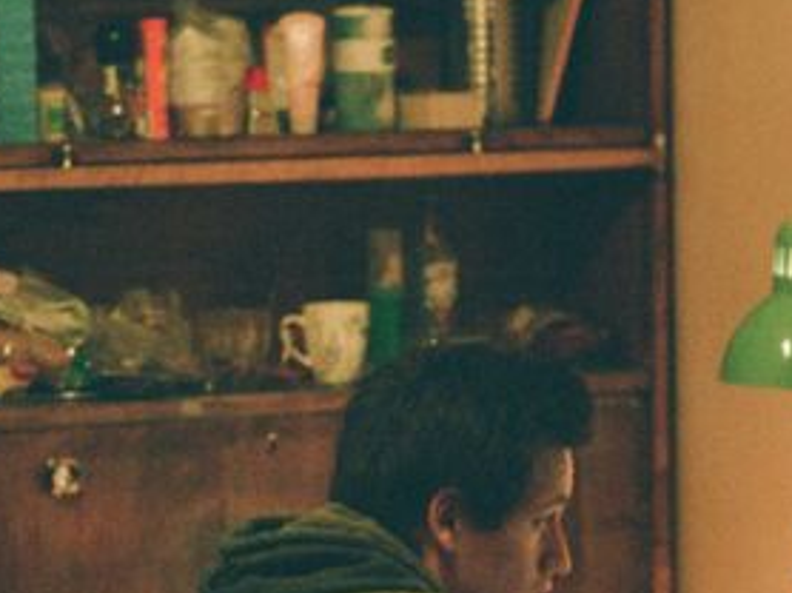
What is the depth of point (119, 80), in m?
4.344
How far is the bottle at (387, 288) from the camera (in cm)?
455.5
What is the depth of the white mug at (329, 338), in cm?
445.7
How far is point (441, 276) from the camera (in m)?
4.602
